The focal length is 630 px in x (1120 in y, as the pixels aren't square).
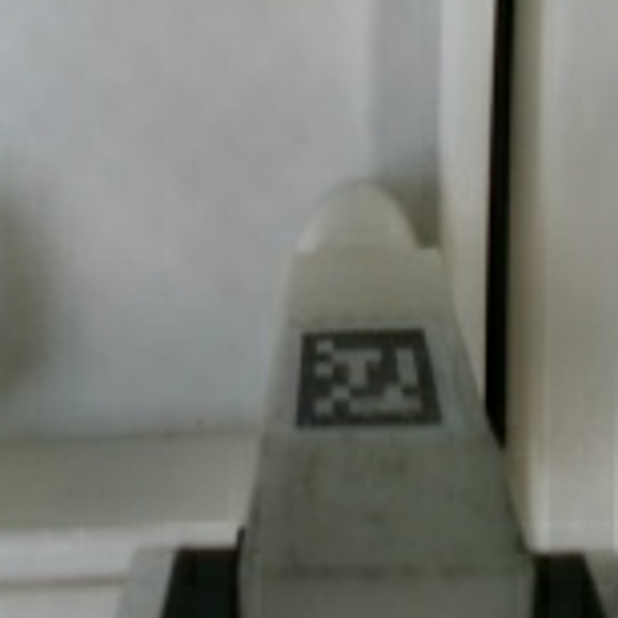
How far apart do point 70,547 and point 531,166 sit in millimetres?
106

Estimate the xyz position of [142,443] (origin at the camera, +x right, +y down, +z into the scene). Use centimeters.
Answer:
(-4.1, 1.9, 16.0)

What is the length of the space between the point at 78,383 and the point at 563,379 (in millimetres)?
114

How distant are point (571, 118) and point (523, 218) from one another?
15mm

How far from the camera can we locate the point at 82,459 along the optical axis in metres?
0.16

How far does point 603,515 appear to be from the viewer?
134mm

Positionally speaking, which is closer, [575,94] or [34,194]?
[575,94]

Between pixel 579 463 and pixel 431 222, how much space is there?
4.4cm

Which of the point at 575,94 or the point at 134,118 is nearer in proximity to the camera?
the point at 575,94

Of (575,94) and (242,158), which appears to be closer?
(575,94)

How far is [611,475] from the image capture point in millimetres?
132

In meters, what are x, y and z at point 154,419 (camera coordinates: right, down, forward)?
(-0.039, 0.015, 0.161)

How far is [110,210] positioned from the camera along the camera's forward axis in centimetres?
15.2

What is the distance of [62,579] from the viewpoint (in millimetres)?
141

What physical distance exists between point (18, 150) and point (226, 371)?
0.185ft

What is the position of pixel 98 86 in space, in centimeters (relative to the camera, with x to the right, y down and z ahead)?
(-4.8, -2.9, 14.6)

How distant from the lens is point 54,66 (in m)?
0.15

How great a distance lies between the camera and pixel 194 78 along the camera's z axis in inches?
5.70

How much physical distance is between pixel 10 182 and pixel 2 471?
3.9 centimetres

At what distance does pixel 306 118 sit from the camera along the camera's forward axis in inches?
5.73

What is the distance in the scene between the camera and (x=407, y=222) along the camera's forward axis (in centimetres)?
14.4
